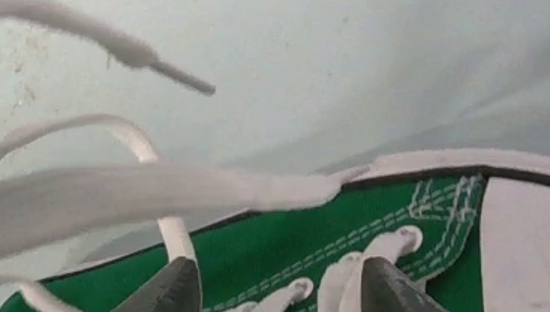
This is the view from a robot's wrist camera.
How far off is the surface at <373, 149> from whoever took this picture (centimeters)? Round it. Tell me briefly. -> In this image, the depth of the surface at <373, 149> is roughly 23 centimeters.
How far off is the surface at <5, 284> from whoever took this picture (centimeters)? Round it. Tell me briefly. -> In this image, the depth of the surface at <5, 284> is roughly 28 centimeters.
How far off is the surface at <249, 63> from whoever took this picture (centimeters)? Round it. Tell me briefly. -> In this image, the depth of the surface at <249, 63> is roughly 25 centimeters.
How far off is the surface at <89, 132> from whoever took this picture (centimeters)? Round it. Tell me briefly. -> In this image, the depth of the surface at <89, 132> is roughly 28 centimeters.
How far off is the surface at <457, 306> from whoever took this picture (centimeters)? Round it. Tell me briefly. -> In this image, the depth of the surface at <457, 306> is roughly 17 centimeters.
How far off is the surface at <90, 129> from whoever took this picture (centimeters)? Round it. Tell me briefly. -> In this image, the depth of the surface at <90, 129> is roughly 28 centimeters.
